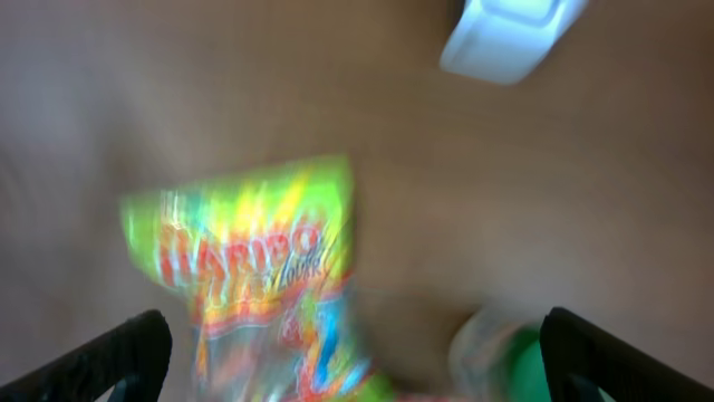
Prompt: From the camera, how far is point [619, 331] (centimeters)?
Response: 33 cm

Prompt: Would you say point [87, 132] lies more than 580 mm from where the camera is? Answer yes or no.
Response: No

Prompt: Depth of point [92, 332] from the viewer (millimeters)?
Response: 241 mm

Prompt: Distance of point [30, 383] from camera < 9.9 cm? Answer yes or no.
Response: Yes

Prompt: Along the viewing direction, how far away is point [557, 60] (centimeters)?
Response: 36 cm

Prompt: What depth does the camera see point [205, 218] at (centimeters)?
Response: 24 cm

